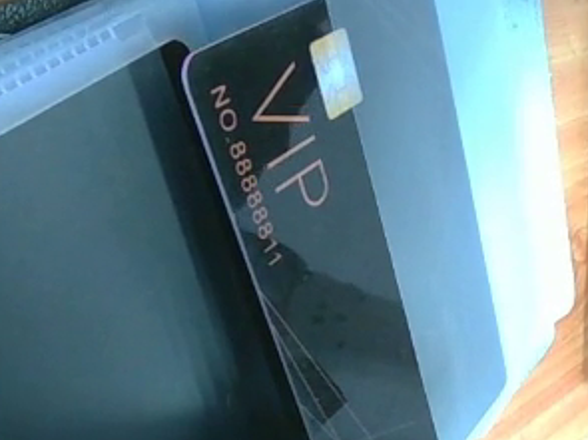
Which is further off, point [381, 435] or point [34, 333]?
Point [381, 435], by depth.
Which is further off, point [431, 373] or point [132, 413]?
Point [431, 373], by depth.
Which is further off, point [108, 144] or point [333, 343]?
Point [333, 343], by depth.
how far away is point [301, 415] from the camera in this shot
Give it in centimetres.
I'd estimate 13.4cm.
